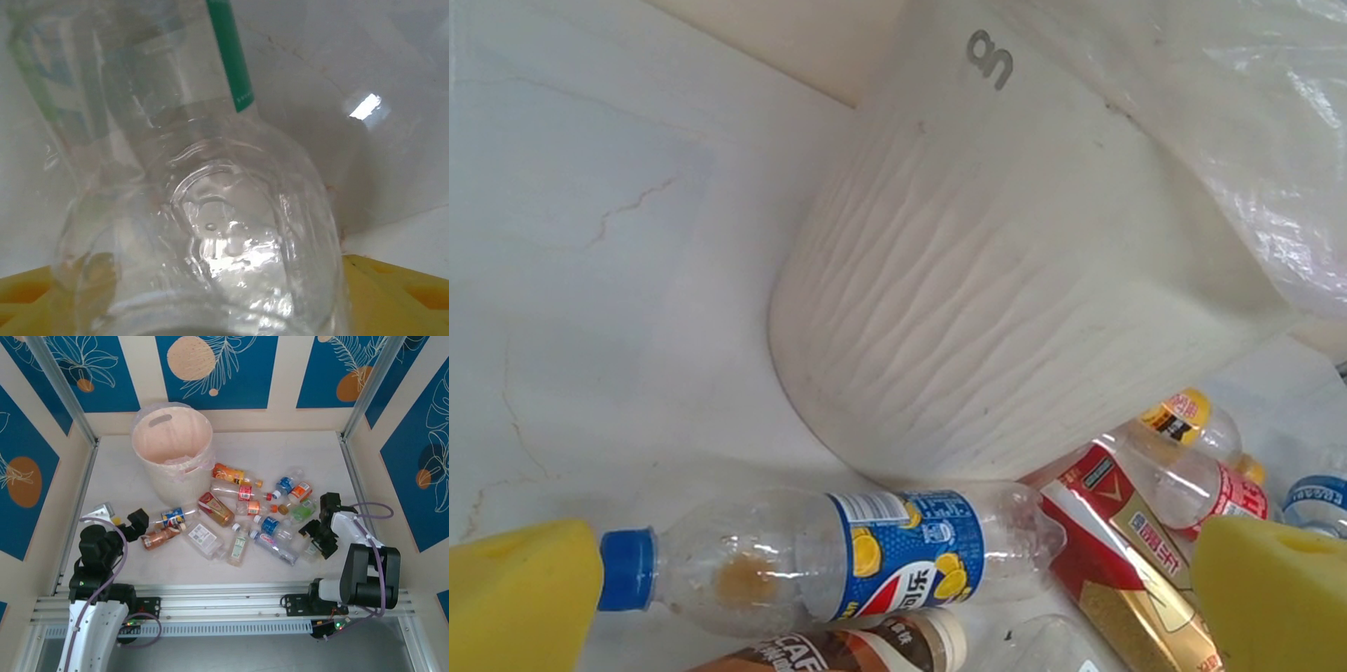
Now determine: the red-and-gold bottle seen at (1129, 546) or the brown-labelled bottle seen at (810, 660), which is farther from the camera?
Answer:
red-and-gold bottle
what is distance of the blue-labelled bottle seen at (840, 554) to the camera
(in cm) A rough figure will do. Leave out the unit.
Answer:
26
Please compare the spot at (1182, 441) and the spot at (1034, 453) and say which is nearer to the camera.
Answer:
spot at (1034, 453)
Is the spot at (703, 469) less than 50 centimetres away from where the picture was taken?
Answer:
yes
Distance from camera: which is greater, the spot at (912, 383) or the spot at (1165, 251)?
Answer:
spot at (912, 383)
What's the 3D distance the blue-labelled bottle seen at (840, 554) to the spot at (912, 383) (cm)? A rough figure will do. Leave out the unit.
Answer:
9
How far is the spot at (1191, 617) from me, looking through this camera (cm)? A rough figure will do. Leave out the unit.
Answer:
34
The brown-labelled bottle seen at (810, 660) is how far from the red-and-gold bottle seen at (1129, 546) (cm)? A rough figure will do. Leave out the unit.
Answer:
20
